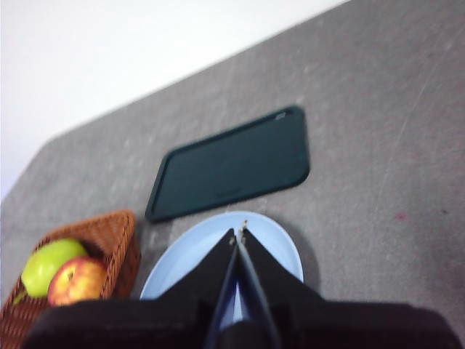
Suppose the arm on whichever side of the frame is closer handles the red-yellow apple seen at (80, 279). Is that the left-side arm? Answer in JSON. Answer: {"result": "yes"}
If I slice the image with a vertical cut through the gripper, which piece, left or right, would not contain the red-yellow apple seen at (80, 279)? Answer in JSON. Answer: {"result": "right"}
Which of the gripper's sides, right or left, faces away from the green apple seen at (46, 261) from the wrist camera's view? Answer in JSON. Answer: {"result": "right"}
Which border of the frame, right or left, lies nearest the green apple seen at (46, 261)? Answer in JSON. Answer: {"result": "left"}
